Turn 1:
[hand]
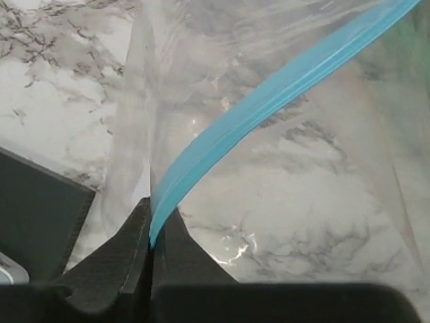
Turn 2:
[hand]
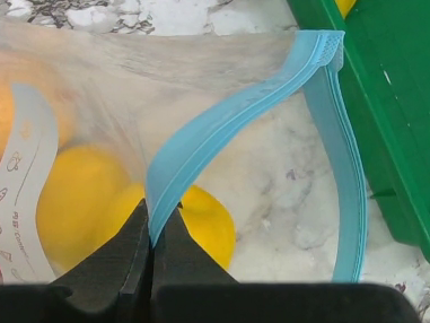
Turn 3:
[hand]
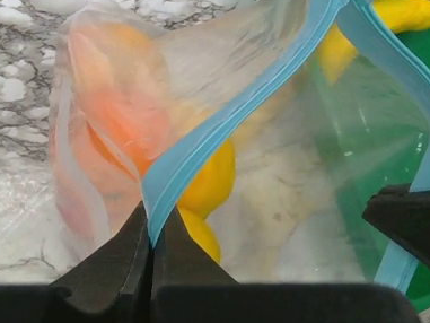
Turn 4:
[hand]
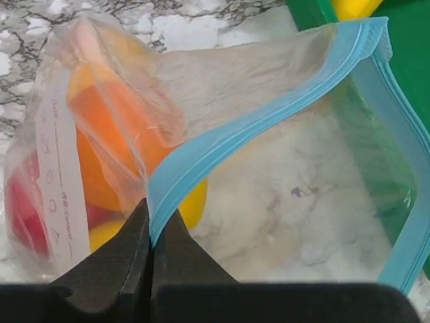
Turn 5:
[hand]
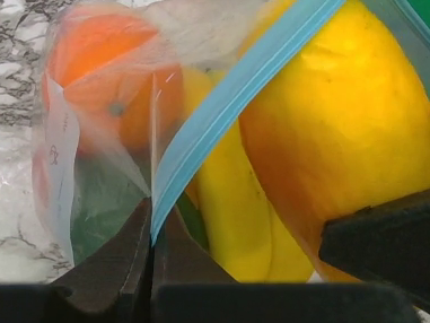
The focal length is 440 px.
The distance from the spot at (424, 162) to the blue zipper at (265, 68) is 0.055 meters.
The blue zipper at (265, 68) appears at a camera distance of 0.118 meters.
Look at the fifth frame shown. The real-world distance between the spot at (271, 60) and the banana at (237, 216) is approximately 0.120 meters.
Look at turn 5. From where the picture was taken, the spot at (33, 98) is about 0.324 meters away.
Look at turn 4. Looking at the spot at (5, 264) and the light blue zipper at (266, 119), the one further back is the spot at (5, 264).
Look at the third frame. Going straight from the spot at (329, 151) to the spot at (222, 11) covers 0.172 meters.
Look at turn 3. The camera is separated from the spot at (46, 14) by 0.388 meters.
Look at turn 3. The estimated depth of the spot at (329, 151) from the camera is 0.443 meters.
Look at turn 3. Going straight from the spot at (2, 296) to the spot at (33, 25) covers 0.404 meters.
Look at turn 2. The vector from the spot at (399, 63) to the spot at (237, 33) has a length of 0.151 meters.
